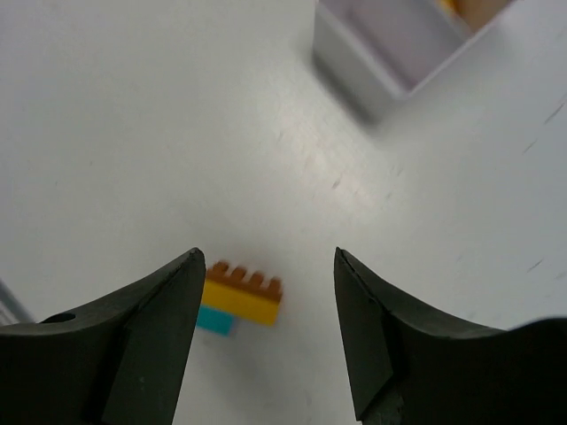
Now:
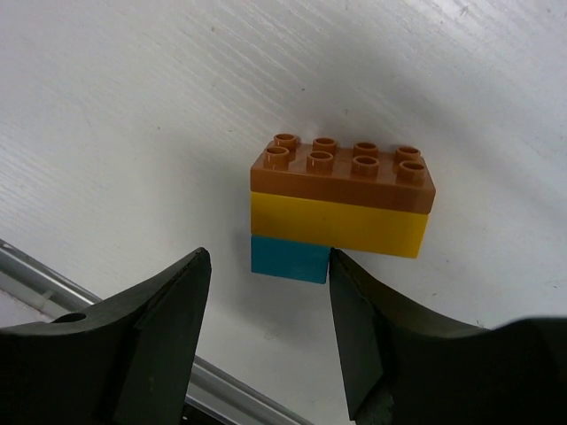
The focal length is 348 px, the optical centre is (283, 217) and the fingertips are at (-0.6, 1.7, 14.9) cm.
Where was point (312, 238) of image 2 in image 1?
[227, 309]
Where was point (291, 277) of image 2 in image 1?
[211, 330]
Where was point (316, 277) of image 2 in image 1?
[226, 332]
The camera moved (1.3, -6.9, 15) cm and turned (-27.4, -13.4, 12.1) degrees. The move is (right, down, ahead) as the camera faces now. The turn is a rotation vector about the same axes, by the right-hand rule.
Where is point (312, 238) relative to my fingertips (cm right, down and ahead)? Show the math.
In image 1: (227, 309)
Lens distortion: small
Without the rotation = (227, 309) rotated by (27.4, 13.4, -12.1) degrees = (312, 141)
Disparity in y = 141 - 238 = -97 px
Pixels from centre = 141 - 217 = -76 px
Depth = (focal length * move down - pixels from centre * move ahead) / disparity = (348 * (-6.9) - (-76) * 15) / (-97) = (-2401.2 - (-1140)) / (-97) = -1261.2 / (-97) = 13.0 cm
Right of the camera = (x - centre x) * depth / focal length = (312 - 283) * 13.0 / 348 = 1.1 cm
Down from the camera = (y - centre y) * depth / focal length = (238 - 217) * 13.0 / 348 = 0.8 cm
Offset = (right, down, depth) - fingertips = (1.1, 0.8, 13.0) - (-0.6, 1.7, 14.9) = (1.7, -0.9, -1.9) cm
Between the fingers? no
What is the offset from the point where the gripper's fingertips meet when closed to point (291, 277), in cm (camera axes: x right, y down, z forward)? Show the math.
In image 1: (211, 330)
Lens distortion: small
Without the rotation = (211, 330) rotated by (27.4, 13.4, -12.1) degrees = (302, 163)
Disparity in y = 163 - 277 = -114 px
Pixels from centre = 163 - 217 = -54 px
Depth = (focal length * move down - pixels from centre * move ahead) / disparity = (348 * (-6.9) - (-54) * 15) / (-114) = (-2401.2 - (-810)) / (-114) = -1591.2 / (-114) = 14.0 cm
Right of the camera = (x - centre x) * depth / focal length = (291 - 283) * 14.0 / 348 = 0.3 cm
Down from the camera = (y - centre y) * depth / focal length = (277 - 217) * 14.0 / 348 = 2.4 cm
Offset = (right, down, depth) - fingertips = (0.3, 2.4, 14.0) - (-0.6, 1.7, 14.9) = (0.9, 0.7, -0.9) cm
Between the fingers? yes
